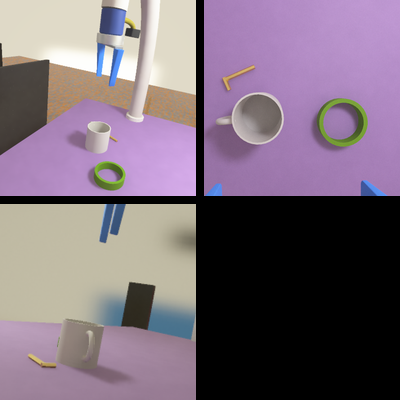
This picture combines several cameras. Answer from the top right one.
How far does the mug at (x=255, y=118) sit from the gripper fingertips? Tell me briefly.
The fingertips are 0.267 m from the mug at (x=255, y=118).
How far does the hex key at (x=236, y=75) sit from the gripper fingertips? Tell me briefly.
The fingertips are 0.290 m from the hex key at (x=236, y=75).
How far does the roll of tape at (x=359, y=129) sit from the gripper fingertips? Tell me briefly.
The fingertips are 0.295 m from the roll of tape at (x=359, y=129).
